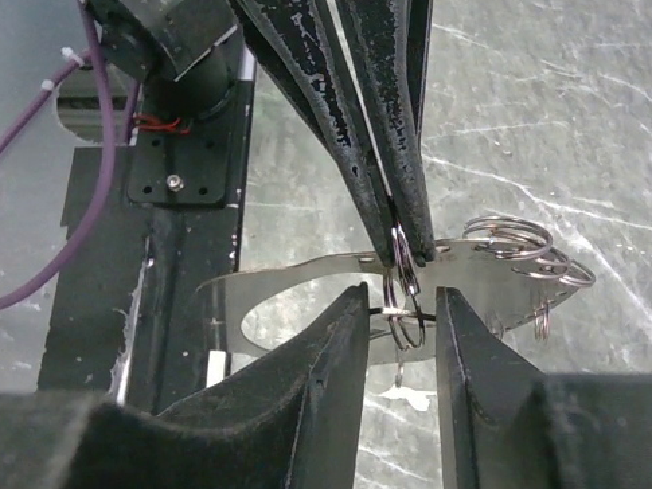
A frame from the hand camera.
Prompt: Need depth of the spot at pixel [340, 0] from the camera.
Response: about 105 millimetres

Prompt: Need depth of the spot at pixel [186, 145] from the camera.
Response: about 469 millimetres

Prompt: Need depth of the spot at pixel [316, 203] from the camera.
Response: about 458 millimetres

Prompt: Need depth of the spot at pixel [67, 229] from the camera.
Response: about 455 millimetres

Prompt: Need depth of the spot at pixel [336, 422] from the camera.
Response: about 103 millimetres

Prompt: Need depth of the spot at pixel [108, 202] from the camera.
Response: about 461 millimetres

